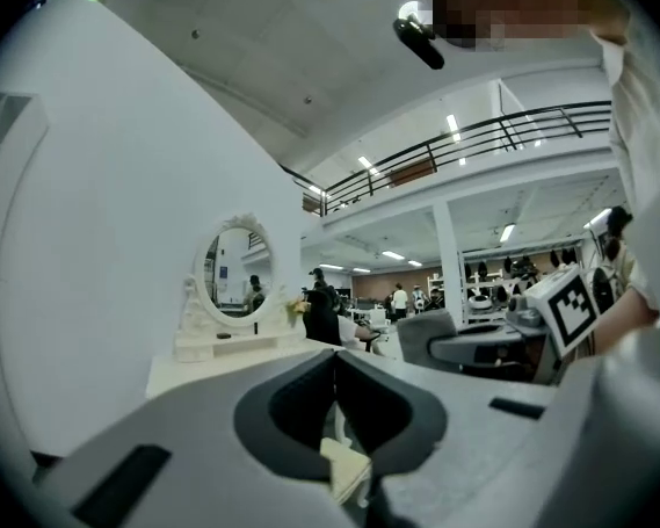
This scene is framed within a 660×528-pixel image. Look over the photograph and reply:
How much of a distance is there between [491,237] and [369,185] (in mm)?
3283

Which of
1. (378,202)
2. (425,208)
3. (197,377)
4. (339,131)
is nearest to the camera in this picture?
(197,377)

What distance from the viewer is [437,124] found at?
3.203 metres

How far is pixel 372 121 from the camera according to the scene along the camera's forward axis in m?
3.429

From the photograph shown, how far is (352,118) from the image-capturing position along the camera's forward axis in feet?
12.031

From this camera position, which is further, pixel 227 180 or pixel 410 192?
pixel 410 192

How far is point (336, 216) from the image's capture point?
389.1 centimetres

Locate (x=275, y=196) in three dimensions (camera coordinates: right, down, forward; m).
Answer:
(-0.445, -0.545, 1.338)

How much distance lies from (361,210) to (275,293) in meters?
2.761

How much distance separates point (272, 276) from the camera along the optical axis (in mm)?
1205

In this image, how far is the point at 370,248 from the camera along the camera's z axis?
540.3 cm

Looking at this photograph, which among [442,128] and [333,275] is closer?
[442,128]

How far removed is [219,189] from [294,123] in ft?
16.106

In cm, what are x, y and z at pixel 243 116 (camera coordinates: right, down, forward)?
(-251.6, -416.0, 380.5)

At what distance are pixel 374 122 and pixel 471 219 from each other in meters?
3.160

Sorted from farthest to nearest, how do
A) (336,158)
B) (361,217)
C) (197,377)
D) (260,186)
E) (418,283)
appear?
(418,283), (336,158), (361,217), (260,186), (197,377)

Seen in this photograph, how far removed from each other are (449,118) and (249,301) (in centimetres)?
546.5

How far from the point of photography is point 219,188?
99.4 centimetres

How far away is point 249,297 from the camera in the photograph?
1.080 metres

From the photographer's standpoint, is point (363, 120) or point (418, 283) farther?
point (418, 283)

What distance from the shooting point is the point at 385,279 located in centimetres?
636.2

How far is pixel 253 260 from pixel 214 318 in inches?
17.69

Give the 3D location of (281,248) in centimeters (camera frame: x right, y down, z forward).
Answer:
(-36.8, -11.4, 129.2)
